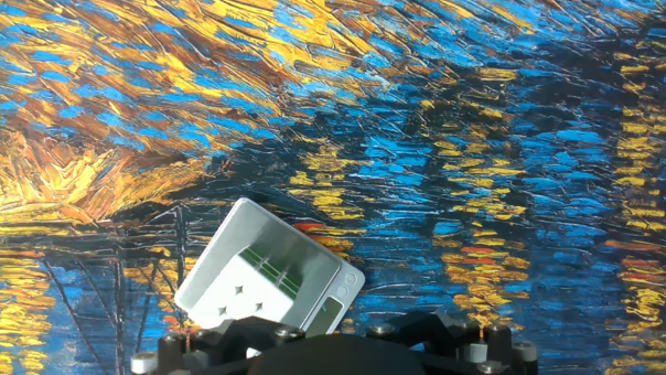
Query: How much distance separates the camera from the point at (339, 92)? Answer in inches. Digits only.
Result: 16.7
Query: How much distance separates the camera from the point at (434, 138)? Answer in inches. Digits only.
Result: 16.7
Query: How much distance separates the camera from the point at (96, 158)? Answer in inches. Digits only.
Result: 16.8
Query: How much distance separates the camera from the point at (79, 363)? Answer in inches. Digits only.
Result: 16.8
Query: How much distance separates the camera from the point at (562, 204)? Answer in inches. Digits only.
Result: 16.7
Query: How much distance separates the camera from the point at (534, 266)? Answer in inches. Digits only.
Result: 16.7
